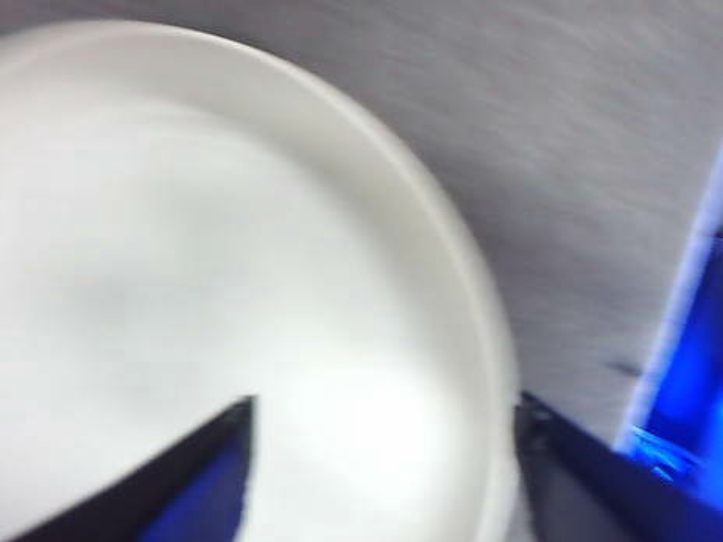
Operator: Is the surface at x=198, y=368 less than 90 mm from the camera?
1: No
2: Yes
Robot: 1
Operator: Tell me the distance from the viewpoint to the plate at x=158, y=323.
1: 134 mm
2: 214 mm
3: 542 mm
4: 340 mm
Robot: 2
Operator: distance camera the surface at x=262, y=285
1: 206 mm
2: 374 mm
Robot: 1
